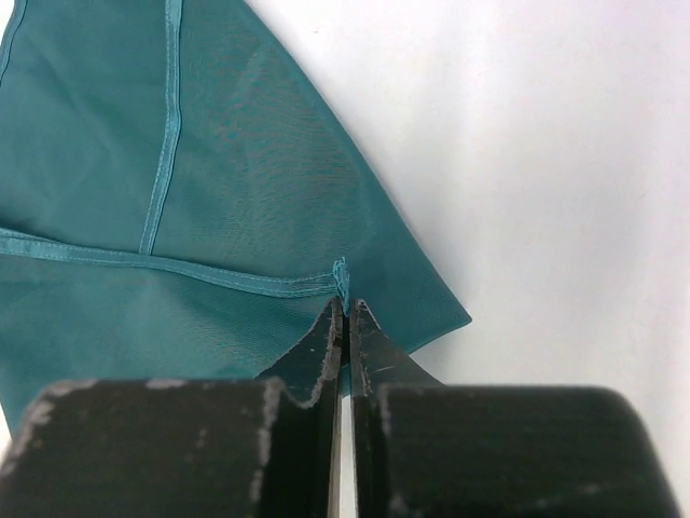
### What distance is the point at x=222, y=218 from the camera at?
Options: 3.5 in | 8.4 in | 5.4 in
8.4 in

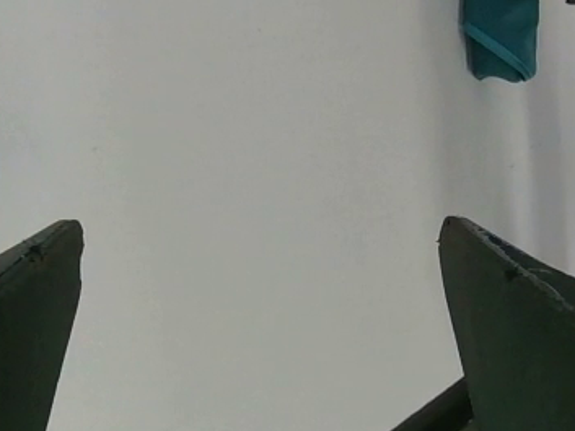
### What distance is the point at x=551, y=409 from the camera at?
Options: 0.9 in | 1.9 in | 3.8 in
3.8 in

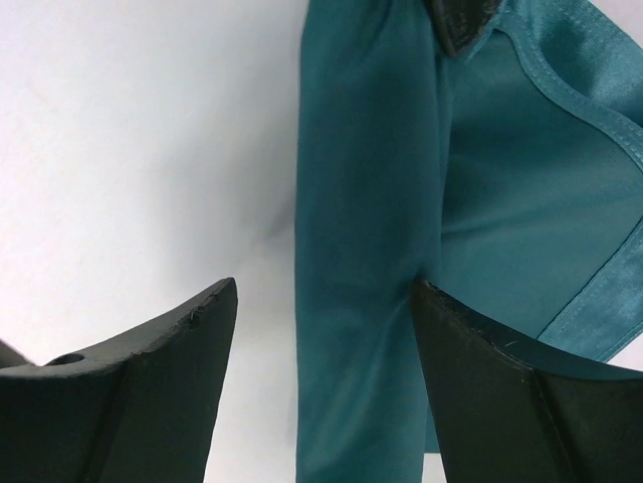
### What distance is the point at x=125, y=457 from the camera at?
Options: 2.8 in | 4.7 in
2.8 in

